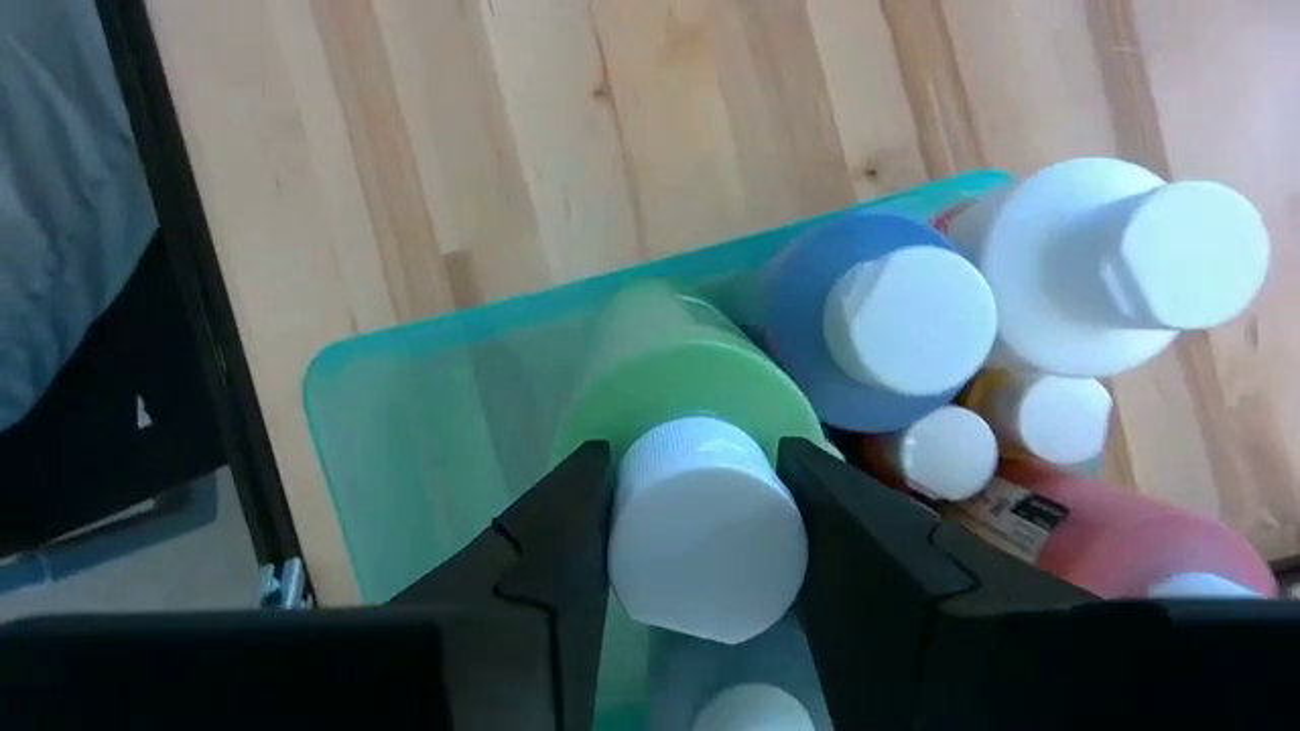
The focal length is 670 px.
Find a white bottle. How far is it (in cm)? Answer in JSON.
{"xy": [1118, 254], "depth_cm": 12.0}
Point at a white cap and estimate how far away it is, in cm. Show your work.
Position in the image: (705, 535)
Opposite edges: (614, 515), (805, 542)
Apparent span = √((805 − 614)² + (542 − 515)²) = 193 px
Real span ≈ 2.6 cm
Depth = focal length × real span / apparent span = 670 × 2.6 / 193 = 9.0 cm
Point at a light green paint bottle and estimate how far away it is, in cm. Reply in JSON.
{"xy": [679, 366], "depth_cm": 10.9}
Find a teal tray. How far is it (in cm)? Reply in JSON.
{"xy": [435, 394], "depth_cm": 28.7}
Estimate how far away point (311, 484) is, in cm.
29.3
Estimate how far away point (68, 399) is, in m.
0.549
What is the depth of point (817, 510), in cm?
8.6
